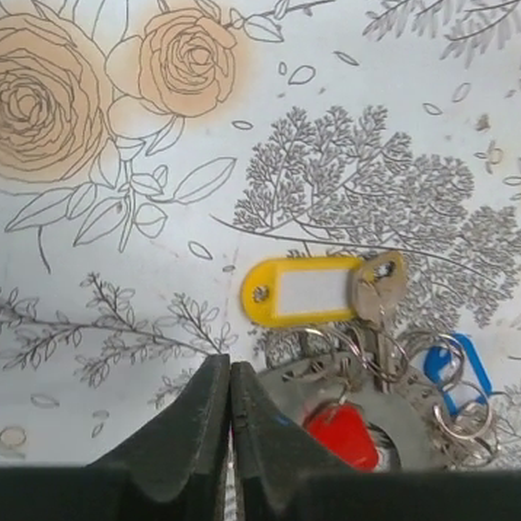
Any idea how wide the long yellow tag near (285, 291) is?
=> 2.3 centimetres
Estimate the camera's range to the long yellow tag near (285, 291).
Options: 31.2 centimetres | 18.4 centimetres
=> 18.4 centimetres
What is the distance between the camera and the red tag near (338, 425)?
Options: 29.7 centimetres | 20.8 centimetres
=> 20.8 centimetres
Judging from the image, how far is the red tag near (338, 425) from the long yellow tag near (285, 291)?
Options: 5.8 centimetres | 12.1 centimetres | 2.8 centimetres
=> 5.8 centimetres
